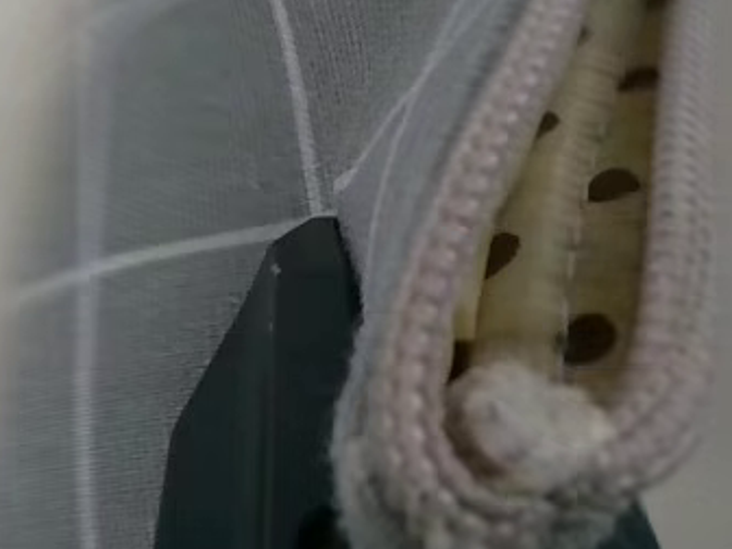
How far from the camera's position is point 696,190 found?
6.6 centimetres

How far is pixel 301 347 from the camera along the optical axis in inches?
2.67

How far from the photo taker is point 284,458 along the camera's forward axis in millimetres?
62

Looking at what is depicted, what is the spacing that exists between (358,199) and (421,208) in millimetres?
28

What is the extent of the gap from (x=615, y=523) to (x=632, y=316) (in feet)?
0.046

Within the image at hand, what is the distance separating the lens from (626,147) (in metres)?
0.068

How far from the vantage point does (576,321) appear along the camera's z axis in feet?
0.205

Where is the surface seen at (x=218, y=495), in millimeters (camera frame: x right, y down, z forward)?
(-11, 16, 62)

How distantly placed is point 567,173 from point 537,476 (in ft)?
0.076

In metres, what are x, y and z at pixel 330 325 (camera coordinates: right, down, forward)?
(-0.003, 0.004, 0.069)

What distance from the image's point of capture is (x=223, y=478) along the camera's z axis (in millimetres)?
63

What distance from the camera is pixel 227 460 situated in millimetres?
64

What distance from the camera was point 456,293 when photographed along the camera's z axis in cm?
5.9

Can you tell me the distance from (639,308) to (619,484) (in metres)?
0.012

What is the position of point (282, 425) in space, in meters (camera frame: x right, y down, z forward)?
(-0.006, 0.011, 0.063)

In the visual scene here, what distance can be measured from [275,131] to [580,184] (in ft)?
0.175

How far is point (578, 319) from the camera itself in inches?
2.46
